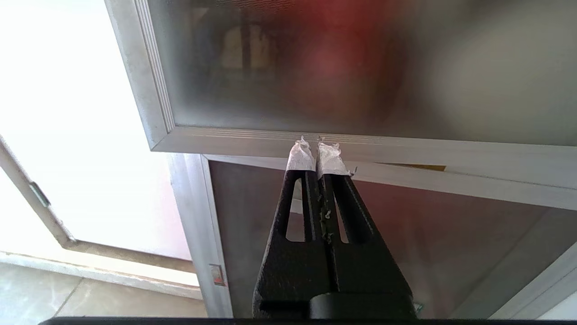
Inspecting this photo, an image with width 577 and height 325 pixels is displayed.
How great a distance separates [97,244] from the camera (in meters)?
1.07

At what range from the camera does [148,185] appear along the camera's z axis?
80.8cm

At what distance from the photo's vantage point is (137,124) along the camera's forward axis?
681mm

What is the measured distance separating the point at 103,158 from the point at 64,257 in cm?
61.7

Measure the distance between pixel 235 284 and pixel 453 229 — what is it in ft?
1.45

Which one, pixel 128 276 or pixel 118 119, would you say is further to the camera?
pixel 128 276

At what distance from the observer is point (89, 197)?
2.927 ft

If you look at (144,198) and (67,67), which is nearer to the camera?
(67,67)

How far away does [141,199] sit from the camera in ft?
2.79

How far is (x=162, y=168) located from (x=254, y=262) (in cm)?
37.2

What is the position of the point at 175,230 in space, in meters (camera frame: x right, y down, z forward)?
(-0.360, 0.213, 0.928)

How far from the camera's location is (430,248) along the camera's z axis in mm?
463

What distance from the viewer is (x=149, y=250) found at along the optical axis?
1.03m

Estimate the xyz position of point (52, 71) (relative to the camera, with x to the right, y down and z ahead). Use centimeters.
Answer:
(-51.0, -19.9, 62.6)

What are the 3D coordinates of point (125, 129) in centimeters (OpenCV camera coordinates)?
(-38.8, -8.1, 69.4)

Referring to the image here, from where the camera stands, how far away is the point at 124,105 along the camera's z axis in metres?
0.65

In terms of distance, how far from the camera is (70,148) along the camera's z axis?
0.77 meters

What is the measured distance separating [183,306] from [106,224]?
419 millimetres

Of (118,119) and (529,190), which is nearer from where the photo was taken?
(529,190)

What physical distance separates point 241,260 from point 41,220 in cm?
83.6

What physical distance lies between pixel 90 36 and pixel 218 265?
0.52 m

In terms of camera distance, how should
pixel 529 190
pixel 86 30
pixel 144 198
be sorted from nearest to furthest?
pixel 529 190
pixel 86 30
pixel 144 198

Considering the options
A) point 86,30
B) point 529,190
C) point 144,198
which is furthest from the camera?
point 144,198
